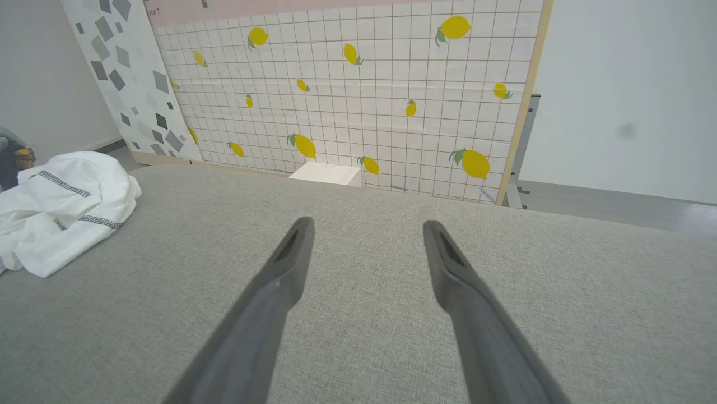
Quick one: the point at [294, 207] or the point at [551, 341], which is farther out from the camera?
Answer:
point at [294, 207]
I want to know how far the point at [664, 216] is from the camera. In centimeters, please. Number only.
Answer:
81.2
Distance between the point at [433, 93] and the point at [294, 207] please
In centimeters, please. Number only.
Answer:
57.6
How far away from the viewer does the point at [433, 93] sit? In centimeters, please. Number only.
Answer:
77.4
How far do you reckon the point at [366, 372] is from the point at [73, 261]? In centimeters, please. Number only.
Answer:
36.8
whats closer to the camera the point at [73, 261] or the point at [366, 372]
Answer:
point at [366, 372]
